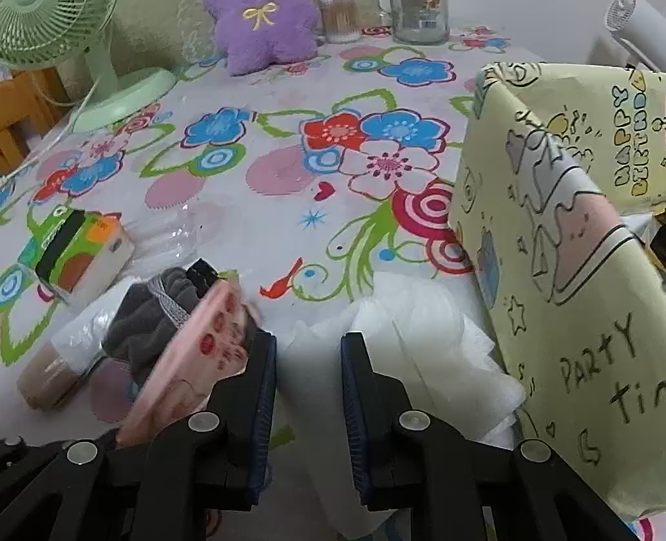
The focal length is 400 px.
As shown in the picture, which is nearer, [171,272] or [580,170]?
[580,170]

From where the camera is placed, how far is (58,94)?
20.22 inches

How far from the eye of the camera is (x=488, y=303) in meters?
0.16

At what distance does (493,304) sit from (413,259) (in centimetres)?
5.9

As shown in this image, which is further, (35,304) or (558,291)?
(35,304)

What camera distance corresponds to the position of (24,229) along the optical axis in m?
0.29

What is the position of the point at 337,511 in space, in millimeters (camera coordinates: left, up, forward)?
(-3, -78, 111)

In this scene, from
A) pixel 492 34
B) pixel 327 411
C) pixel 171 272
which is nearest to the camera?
pixel 327 411

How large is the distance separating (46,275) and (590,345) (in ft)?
0.83

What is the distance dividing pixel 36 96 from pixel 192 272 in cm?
60.8

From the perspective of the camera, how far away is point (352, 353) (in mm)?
109

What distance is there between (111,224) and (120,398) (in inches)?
3.96

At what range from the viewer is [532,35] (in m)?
0.56

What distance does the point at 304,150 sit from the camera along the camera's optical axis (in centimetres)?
29.2

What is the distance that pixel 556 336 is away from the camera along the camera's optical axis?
0.10 meters

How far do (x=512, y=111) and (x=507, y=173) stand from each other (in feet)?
0.07

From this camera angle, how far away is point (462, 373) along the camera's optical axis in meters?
0.13

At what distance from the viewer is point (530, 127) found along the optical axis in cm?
10.0

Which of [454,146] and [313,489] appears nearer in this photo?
[313,489]

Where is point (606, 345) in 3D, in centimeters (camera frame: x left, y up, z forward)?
(-6.1, -1.8, 7.2)

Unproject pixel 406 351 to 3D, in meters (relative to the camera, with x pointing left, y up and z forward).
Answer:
(-0.025, -0.028, 0.133)

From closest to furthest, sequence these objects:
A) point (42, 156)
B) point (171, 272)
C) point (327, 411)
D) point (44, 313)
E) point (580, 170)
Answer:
point (580, 170)
point (327, 411)
point (171, 272)
point (44, 313)
point (42, 156)

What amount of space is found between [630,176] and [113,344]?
0.877ft
